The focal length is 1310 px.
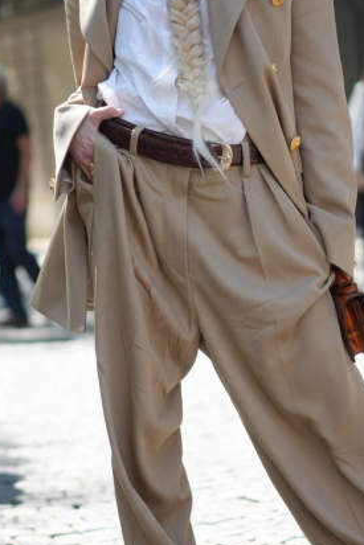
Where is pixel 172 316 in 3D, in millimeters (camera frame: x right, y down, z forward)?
(-21, 102, 3045)

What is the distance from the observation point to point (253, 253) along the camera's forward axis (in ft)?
9.83

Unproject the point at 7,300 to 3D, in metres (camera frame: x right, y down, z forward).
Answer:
(-1.43, 0.23, 10.76)

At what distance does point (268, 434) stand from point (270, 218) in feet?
1.62

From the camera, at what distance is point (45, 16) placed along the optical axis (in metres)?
27.8

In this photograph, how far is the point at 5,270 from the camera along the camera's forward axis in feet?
35.0

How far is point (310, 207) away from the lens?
3.05m

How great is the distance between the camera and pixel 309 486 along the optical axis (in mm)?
3013

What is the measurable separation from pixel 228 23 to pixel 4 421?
3.96 m

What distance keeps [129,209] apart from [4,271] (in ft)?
25.5

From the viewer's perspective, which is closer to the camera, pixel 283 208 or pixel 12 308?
pixel 283 208

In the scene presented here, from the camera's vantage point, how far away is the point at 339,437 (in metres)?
2.98

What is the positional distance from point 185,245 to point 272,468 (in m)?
0.57

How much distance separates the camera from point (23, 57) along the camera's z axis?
28.9m

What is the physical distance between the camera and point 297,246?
9.86 ft

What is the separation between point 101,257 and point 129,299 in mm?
121

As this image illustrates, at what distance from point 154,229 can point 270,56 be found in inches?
18.9

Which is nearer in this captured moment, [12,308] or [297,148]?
[297,148]

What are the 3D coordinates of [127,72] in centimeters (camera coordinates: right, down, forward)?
(-13, -47, 306)

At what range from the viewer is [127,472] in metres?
3.01
